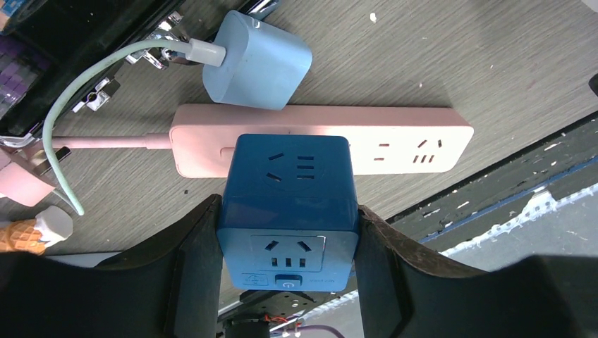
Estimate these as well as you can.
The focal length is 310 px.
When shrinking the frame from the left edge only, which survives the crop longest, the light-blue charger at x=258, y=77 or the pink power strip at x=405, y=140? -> the pink power strip
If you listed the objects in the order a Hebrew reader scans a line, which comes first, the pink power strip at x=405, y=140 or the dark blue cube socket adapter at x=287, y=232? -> the pink power strip
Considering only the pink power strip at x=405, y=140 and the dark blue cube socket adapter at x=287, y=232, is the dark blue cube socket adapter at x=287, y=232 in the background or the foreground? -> the foreground
